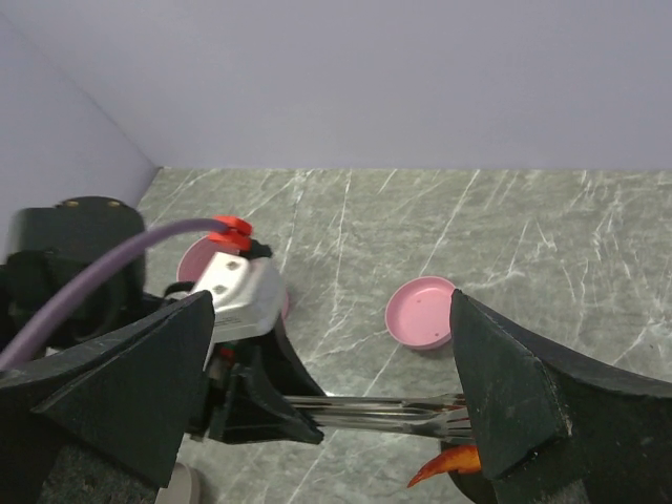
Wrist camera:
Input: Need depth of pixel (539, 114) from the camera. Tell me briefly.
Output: Looking through the camera, pixel (539, 114) is about 594 millimeters away.
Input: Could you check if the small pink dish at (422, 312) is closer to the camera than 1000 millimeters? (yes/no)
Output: Yes
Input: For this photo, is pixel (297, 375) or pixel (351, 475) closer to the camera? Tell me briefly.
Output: In the depth comparison of pixel (297, 375) and pixel (351, 475), the closer one is pixel (297, 375).
